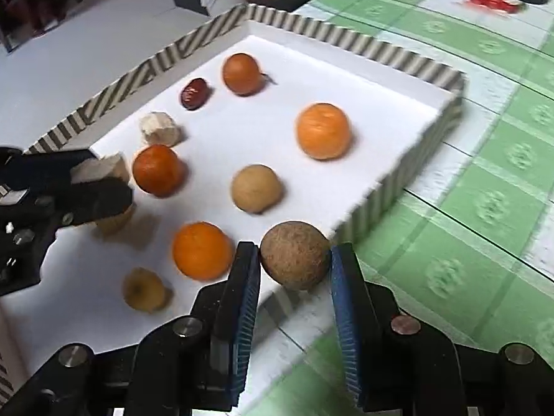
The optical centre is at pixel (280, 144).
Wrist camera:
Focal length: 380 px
> From the gripper camera's point of view, where exactly is the round brown ball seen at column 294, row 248? Please answer with x, y, z in centimeters using the axes x right, y down, z forward.
[0.0, 2.8, 11.4]
